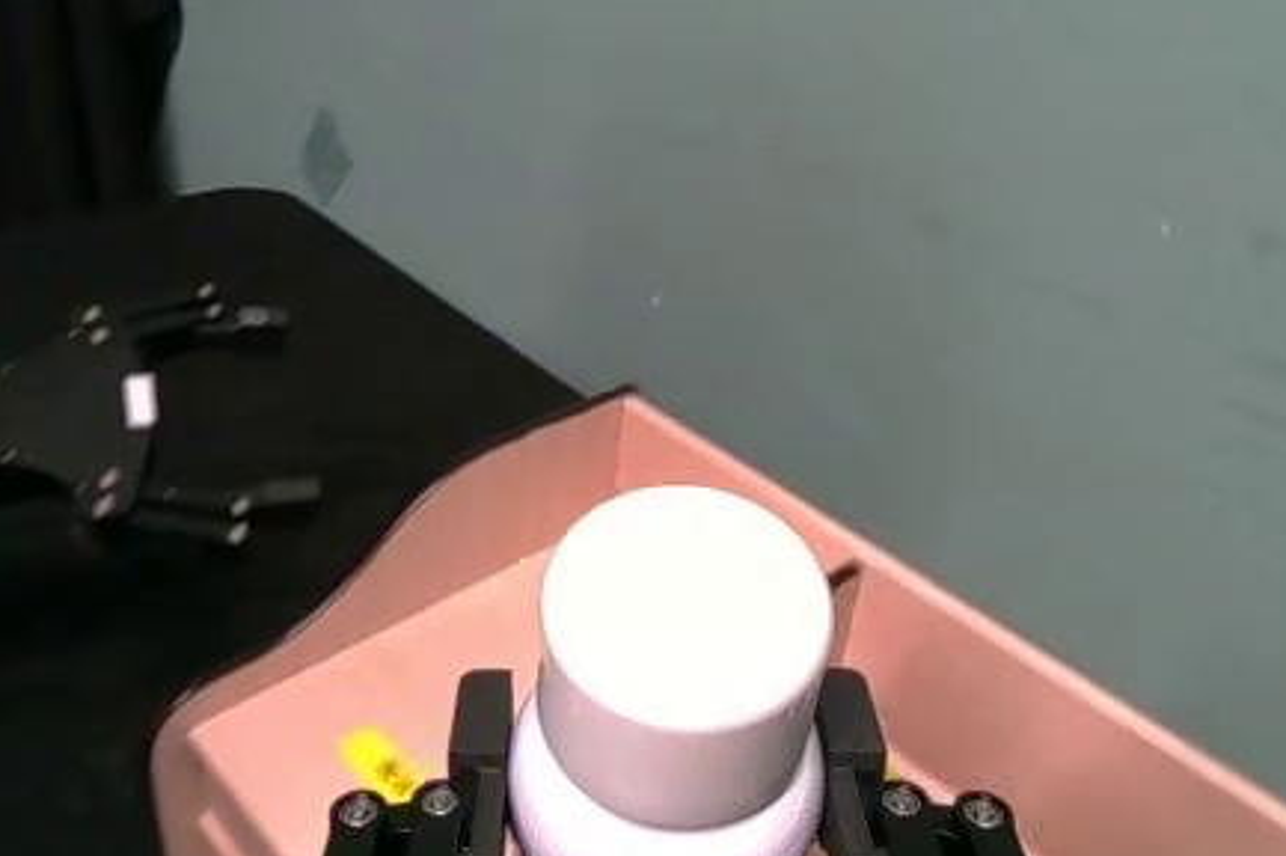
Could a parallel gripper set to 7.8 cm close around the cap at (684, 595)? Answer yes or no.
Yes.

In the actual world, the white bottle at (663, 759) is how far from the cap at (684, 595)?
1.9 cm.

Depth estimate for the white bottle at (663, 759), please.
12.6 cm.

